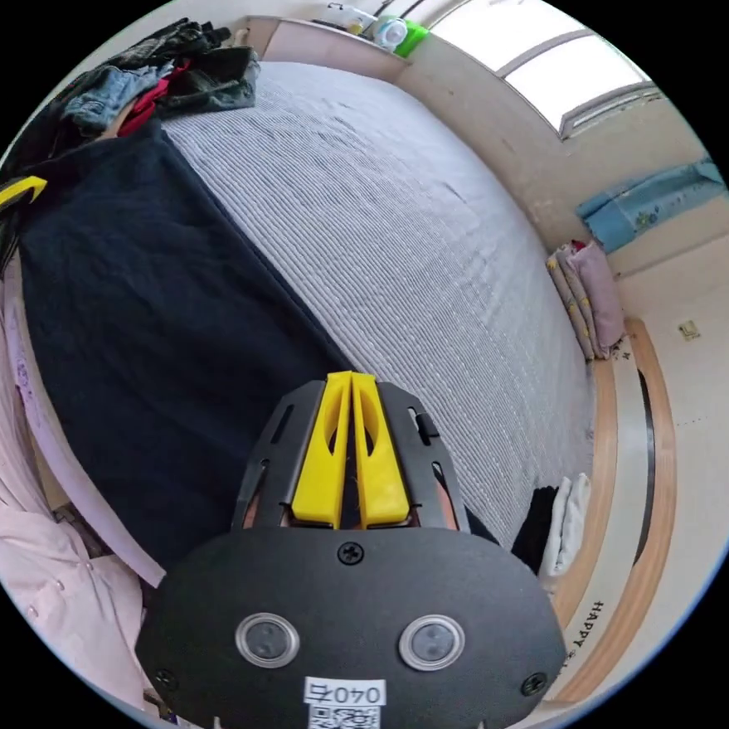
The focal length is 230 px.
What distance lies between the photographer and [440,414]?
35.8 cm

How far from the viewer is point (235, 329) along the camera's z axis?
21.0cm

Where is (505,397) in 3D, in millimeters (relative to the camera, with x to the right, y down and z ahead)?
(325, 74, 478)

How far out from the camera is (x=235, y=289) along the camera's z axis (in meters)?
0.218

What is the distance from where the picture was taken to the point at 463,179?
2.493ft

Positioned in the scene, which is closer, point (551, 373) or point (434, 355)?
point (434, 355)

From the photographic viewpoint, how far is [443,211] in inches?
21.73

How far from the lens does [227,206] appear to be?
0.817 ft

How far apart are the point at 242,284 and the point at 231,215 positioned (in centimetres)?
13.1

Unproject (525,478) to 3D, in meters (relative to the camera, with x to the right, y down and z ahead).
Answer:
(0.419, 0.288, 0.476)

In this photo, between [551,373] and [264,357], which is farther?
[551,373]

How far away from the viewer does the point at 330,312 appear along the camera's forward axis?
296 mm

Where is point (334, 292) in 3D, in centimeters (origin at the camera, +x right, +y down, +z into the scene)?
(-4.0, -9.9, 30.8)

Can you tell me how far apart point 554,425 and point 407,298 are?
715 mm

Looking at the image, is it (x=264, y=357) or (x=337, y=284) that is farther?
(x=337, y=284)

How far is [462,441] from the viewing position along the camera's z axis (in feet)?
1.225

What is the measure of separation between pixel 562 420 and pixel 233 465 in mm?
1035

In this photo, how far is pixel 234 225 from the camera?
25.1 cm

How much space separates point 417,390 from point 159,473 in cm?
33.6

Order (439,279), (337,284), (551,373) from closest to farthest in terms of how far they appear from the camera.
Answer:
(337,284), (439,279), (551,373)

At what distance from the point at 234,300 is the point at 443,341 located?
0.336 metres

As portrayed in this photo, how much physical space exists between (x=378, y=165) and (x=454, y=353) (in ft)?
1.631

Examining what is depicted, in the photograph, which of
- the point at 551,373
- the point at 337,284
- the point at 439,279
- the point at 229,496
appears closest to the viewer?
the point at 229,496
